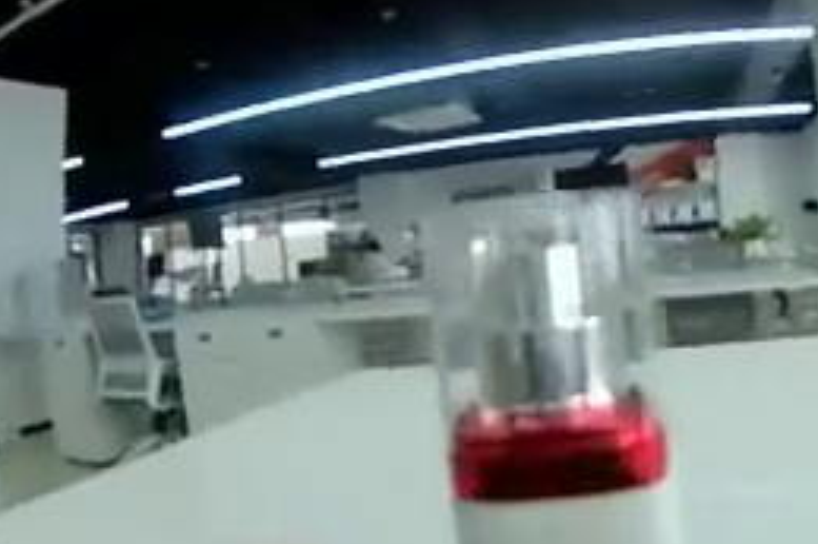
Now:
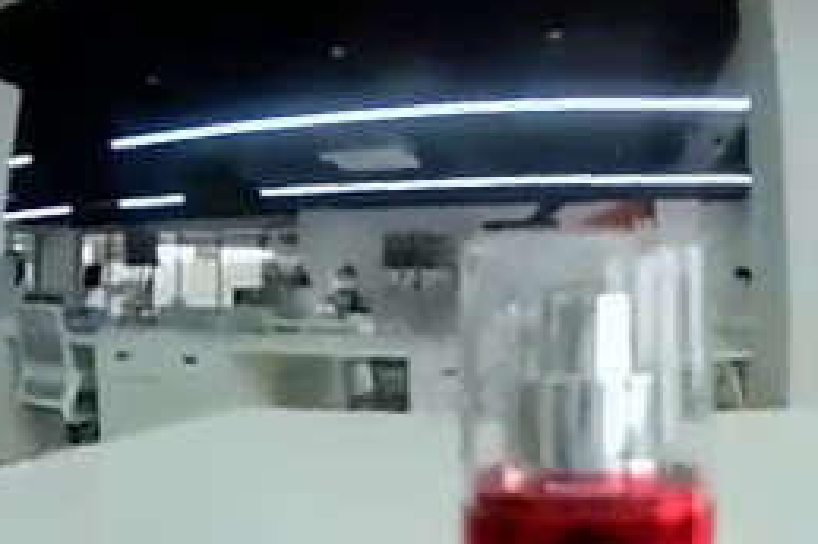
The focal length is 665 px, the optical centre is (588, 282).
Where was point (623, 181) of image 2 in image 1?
[686, 119]
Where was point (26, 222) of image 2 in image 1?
[85, 222]
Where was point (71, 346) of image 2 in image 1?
[149, 335]
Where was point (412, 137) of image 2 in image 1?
[467, 94]
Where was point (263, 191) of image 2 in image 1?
[321, 162]
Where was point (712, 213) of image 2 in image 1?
[773, 145]
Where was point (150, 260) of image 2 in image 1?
[214, 244]
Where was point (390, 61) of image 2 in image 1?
[440, 19]
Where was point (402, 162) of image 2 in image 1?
[461, 119]
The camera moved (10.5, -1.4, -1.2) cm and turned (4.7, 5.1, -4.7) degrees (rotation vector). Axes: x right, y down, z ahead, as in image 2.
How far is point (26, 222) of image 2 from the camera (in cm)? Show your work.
In image 1: (85, 222)
Lens distortion: too large to triangulate
Depth by eye ≈ 460.2 cm
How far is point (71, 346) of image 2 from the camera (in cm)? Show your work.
In image 1: (149, 335)
Lens distortion: too large to triangulate
Depth by eye ≈ 244.1 cm
